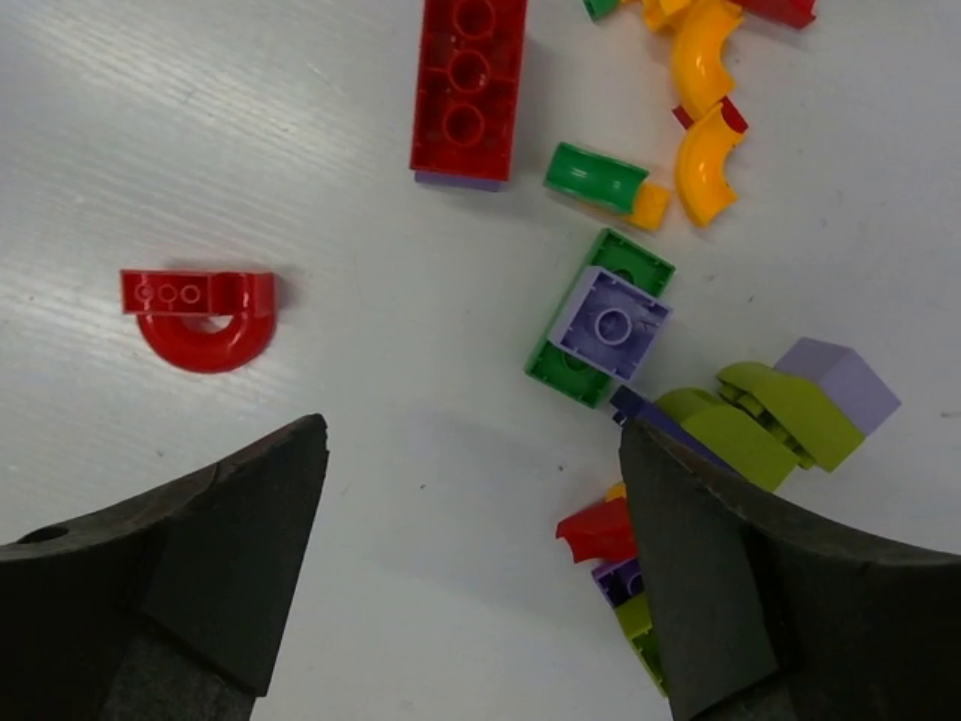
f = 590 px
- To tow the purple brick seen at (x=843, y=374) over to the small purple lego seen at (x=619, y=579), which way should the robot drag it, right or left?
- Left
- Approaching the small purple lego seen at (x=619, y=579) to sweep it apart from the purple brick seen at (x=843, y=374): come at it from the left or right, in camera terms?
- Right
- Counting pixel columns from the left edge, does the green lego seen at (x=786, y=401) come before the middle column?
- No
